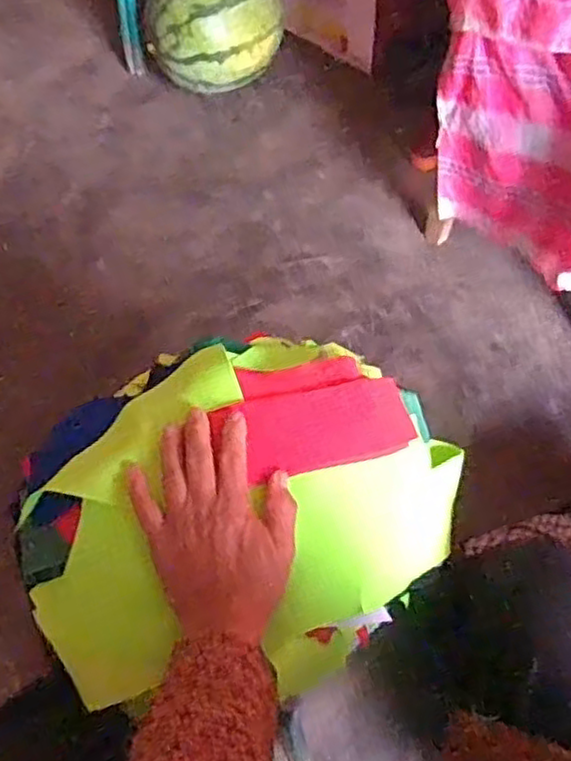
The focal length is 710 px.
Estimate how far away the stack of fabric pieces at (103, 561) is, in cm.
54.6
